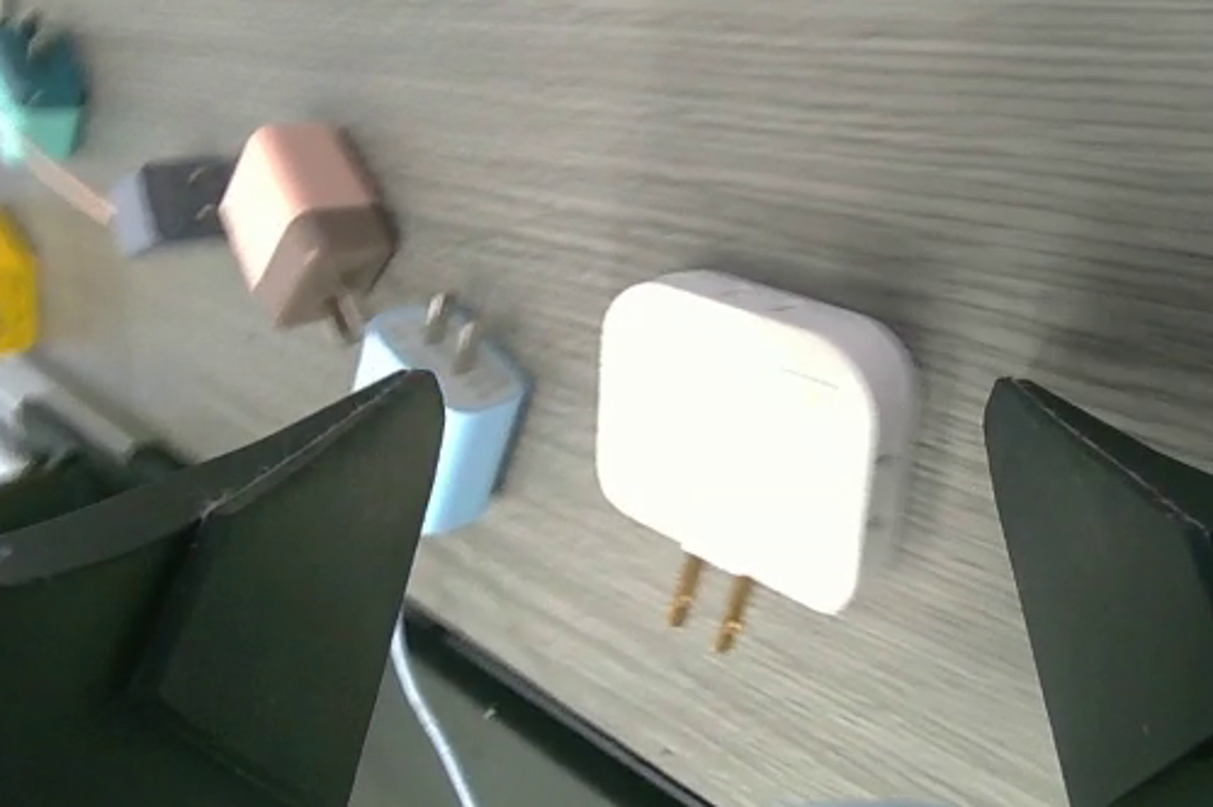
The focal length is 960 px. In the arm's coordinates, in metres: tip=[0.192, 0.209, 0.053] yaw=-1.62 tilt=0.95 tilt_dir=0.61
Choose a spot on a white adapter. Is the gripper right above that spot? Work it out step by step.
White adapter: at (757, 404)
Going straight down, the gripper lands at: (802, 371)
Offset right in the picture ≈ -0.010 m
Offset up in the picture ≈ -0.008 m
Picture right, in the arm's axes = (cos(yaw), sin(yaw)) = (cos(-1.62), sin(-1.62)) = (-0.049, -0.999)
Picture up, in the arm's axes = (-sin(yaw), cos(yaw)) = (0.999, -0.049)
Move = offset right * picture right + offset up * picture up = -0.010 * (-0.049, -0.999) + (-0.008) * (0.999, -0.049) = (-0.008, 0.010) m
Target = tip + move = (0.192, 0.209) + (-0.008, 0.010) = (0.184, 0.219) m
Length of the move = sqrt((-0.008)^2 + 0.010^2) = 0.013 m
Lined up (within 0.02 m)? 0.013 < 0.02, so yes
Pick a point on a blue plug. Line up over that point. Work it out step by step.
Blue plug: at (438, 339)
Going straight down, the gripper lands at: (802, 371)
Offset right in the picture ≈ -0.115 m
Offset up in the picture ≈ -0.013 m, after correcting for the viewing angle (in raw pixels, the point is above the landing spot)
Picture right, in the arm's axes = (cos(yaw), sin(yaw)) = (cos(-1.62), sin(-1.62)) = (-0.049, -0.999)
Picture up, in the arm's axes = (-sin(yaw), cos(yaw)) = (0.999, -0.049)
Move = offset right * picture right + offset up * picture up = -0.115 * (-0.049, -0.999) + (-0.013) * (0.999, -0.049) = (-0.007, 0.116) m
Target = tip + move = (0.192, 0.209) + (-0.007, 0.116) = (0.185, 0.325) m
Length of the move = sqrt((-0.007)^2 + 0.116^2) = 0.116 m
Lined up to begin with (within 0.02 m)? 0.116 >= 0.02, so no
